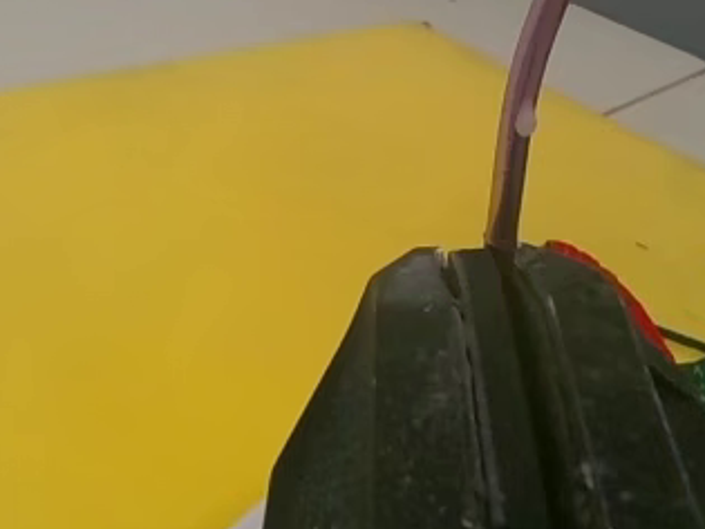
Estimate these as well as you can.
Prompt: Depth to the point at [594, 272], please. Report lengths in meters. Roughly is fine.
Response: The camera is 0.08 m from the point at [594, 272].

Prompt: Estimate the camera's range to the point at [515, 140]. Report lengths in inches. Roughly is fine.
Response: 3 in, roughly.

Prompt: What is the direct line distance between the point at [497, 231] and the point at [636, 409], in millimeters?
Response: Approximately 31 mm.

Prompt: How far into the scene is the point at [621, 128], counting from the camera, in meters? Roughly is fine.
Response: 0.46 m, roughly.

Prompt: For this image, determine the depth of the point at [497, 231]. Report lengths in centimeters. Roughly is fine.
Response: Roughly 9 cm.

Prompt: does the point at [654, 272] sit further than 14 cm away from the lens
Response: Yes

